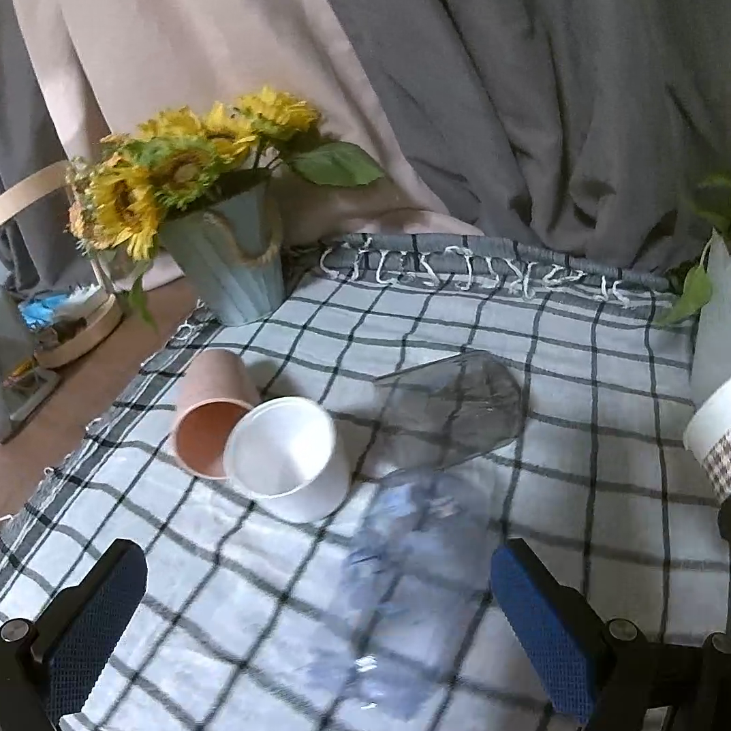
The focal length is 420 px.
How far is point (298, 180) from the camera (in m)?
0.438
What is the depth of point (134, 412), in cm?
41.4
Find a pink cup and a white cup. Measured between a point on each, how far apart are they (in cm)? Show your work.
Pink cup: at (219, 392), depth ≈ 28.7 cm
White cup: at (287, 460), depth ≈ 25.2 cm
Difference across the image ≈ 6.7 cm
Depth difference = 28.7 − 25.2 = 3.5 cm
Distance = √(difference across the image² + depth difference²) = √(6.7² + 3.5²) = 7.6 cm
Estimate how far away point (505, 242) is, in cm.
40.5
